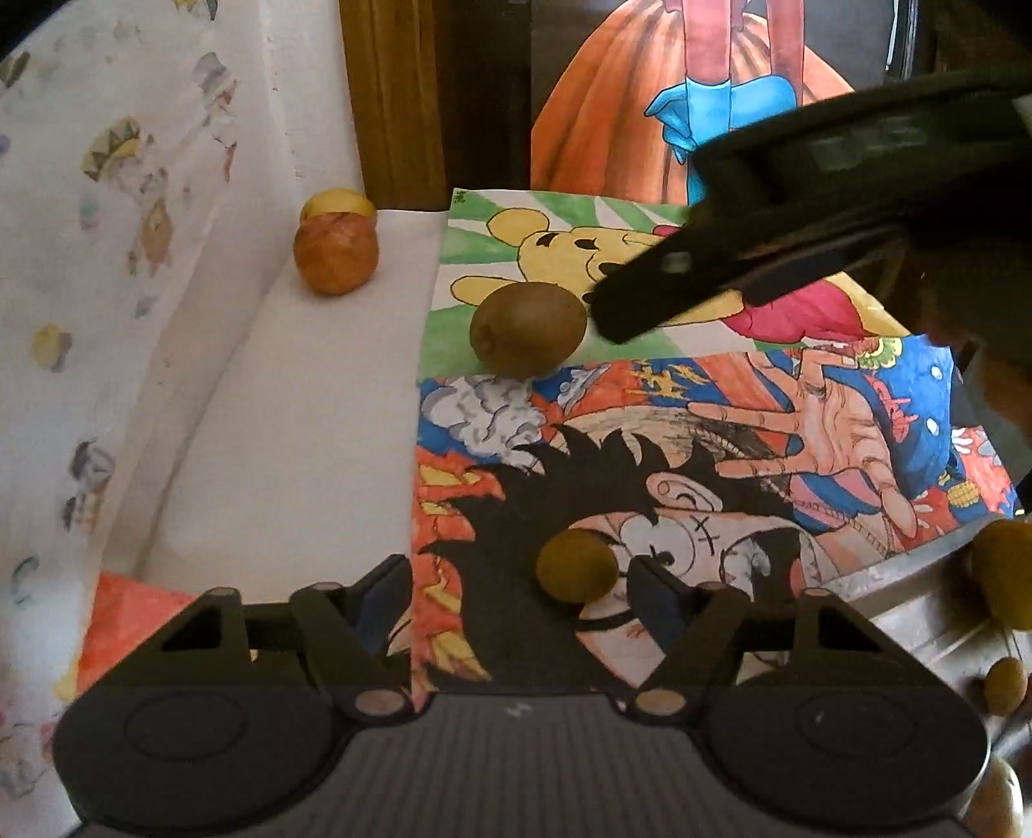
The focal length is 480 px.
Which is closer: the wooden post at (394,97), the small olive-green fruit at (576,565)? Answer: small olive-green fruit
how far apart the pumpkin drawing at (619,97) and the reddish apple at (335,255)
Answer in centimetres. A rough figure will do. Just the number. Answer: 47
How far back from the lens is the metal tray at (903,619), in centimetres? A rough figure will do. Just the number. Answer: 15
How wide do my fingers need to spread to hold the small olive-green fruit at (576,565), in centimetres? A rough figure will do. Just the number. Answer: 3
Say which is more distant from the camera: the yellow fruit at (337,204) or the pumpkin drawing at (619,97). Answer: pumpkin drawing
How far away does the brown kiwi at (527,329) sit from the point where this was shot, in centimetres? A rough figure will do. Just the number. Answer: 22
